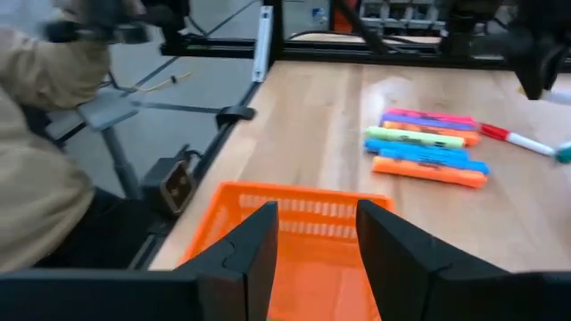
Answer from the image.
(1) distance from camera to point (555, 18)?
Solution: About 325 millimetres
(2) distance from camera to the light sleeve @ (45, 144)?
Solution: About 534 millimetres
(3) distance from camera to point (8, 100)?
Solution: About 511 millimetres
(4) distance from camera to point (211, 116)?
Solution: About 2054 millimetres
